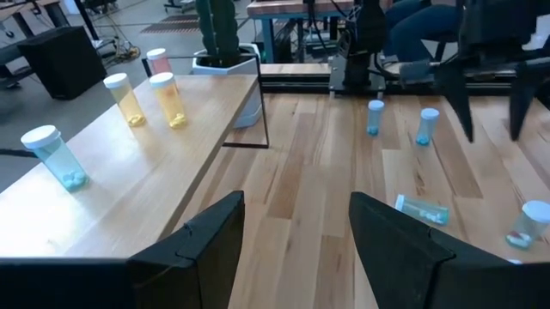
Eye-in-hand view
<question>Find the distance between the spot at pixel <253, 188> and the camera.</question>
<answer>Around 45.2 centimetres</answer>
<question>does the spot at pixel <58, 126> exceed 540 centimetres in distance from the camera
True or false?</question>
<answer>False</answer>
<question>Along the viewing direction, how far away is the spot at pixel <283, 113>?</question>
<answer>Around 62.1 centimetres</answer>
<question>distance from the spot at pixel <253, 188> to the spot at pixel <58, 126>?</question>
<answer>Around 269.2 centimetres</answer>
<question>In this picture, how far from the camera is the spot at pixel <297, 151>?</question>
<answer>Around 51.4 centimetres</answer>
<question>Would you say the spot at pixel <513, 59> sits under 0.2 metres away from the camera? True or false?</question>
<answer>False</answer>
